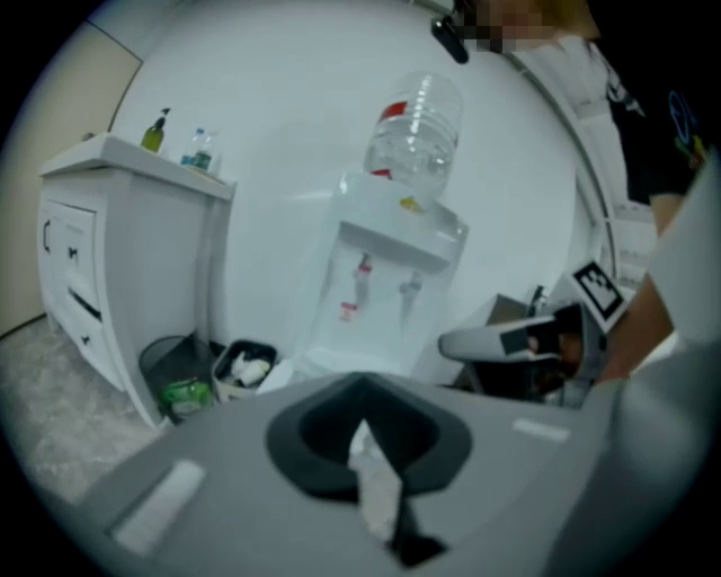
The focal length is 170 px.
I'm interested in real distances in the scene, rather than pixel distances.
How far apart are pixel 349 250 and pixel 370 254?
0.043 m

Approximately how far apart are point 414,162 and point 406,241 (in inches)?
7.96

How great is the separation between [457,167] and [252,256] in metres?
0.963

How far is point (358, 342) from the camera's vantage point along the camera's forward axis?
15.56 inches

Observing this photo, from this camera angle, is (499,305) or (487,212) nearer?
(487,212)

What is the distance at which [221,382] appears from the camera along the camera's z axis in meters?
0.391

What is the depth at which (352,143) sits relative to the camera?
0.533 m

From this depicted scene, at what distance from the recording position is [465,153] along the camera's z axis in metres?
0.603

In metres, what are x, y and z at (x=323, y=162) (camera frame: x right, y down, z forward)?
(-0.138, -0.465, 0.540)

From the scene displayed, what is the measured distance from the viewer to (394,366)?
1.349 feet

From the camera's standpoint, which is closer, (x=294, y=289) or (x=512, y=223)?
(x=294, y=289)

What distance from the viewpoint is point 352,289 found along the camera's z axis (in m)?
0.361

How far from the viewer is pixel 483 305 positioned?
83.4 cm

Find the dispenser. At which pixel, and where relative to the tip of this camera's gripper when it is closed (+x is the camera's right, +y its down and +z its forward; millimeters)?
(388, 282), offset (51, -66, 258)

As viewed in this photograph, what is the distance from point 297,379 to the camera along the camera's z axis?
36.4 cm

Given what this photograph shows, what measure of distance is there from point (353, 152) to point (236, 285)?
2.306 feet

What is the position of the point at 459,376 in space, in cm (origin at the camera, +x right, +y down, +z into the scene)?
(66.8, 60.8, 98.8)

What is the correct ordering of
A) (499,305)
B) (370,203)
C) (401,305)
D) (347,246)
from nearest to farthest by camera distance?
(370,203)
(347,246)
(401,305)
(499,305)
